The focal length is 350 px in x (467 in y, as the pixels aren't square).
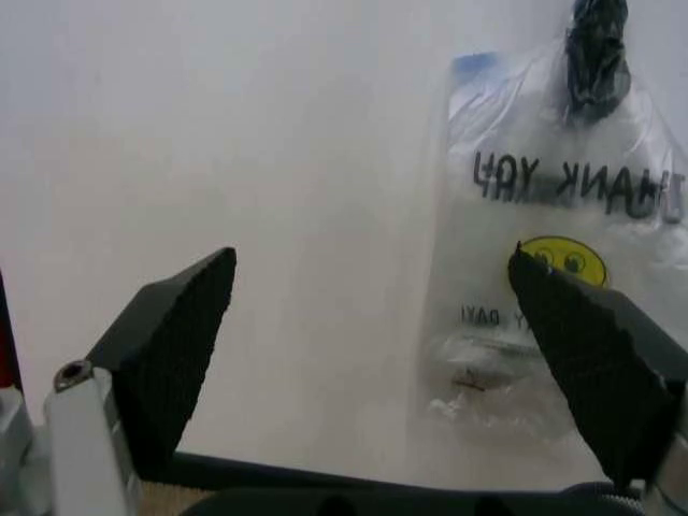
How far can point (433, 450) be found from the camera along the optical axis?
0.56 meters

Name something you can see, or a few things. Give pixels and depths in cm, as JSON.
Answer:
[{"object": "bag", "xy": [559, 247], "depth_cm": 43.7}]

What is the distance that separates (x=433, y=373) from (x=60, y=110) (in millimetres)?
563

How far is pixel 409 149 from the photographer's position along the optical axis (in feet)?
1.49

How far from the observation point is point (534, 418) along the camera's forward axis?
0.46 m

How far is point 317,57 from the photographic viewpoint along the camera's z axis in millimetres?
433

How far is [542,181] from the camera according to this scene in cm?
42.3

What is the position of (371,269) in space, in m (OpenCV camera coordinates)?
(0.042, 0.010, 0.492)

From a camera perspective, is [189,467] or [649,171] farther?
[189,467]

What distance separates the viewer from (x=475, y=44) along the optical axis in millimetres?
420

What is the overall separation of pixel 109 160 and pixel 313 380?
37.1cm

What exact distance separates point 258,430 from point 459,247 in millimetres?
379

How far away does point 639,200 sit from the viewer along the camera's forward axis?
0.40 metres

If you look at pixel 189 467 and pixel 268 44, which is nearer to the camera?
pixel 268 44

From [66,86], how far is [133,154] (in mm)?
103

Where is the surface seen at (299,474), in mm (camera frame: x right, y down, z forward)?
(-71, 267, 579)

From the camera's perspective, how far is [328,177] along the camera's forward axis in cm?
46.6

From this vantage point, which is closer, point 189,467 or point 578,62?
point 578,62
